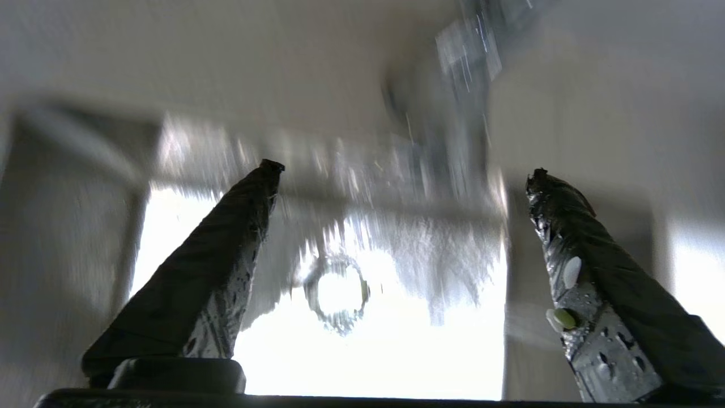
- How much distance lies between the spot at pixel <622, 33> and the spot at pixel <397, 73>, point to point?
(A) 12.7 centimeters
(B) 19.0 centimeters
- B
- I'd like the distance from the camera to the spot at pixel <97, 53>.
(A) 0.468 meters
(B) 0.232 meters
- B
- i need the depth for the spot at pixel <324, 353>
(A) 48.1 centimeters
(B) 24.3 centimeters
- A
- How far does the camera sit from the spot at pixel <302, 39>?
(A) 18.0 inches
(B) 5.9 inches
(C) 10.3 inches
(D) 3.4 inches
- C
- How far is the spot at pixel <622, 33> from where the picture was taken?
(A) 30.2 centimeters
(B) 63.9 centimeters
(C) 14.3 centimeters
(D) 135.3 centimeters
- A
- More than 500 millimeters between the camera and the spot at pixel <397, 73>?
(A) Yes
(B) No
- B
